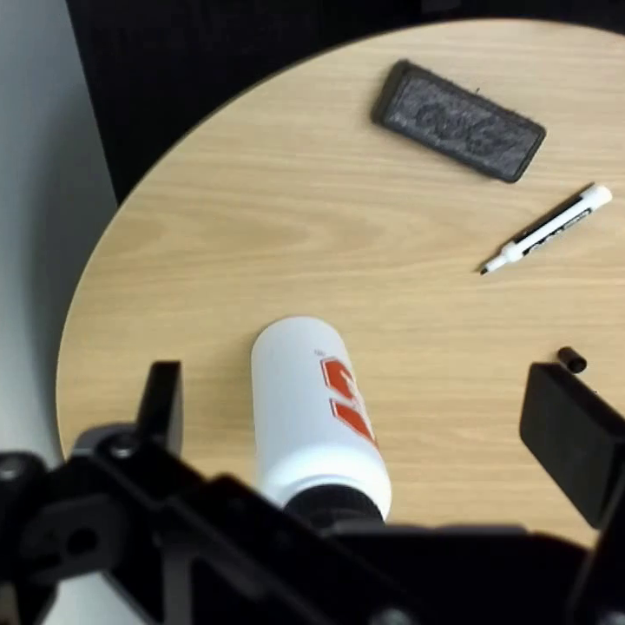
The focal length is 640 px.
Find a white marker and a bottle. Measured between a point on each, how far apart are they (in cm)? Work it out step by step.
White marker: pixel (548, 228), depth ≈ 53.4 cm
Bottle: pixel (299, 391), depth ≈ 47.7 cm
Offset in the image plane ≈ 25.1 cm
Depth offset = 53.4 − 47.7 = 5.7 cm
Distance = √(offset in the image plane² + depth offset²) = √(25.1² + 5.7²) = 25.7 cm
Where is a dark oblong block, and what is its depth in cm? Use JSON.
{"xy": [458, 122], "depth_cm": 48.6}
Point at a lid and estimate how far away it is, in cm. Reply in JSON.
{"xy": [333, 502], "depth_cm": 38.2}
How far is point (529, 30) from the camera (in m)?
0.481
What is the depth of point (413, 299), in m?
0.579
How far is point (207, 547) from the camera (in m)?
0.086
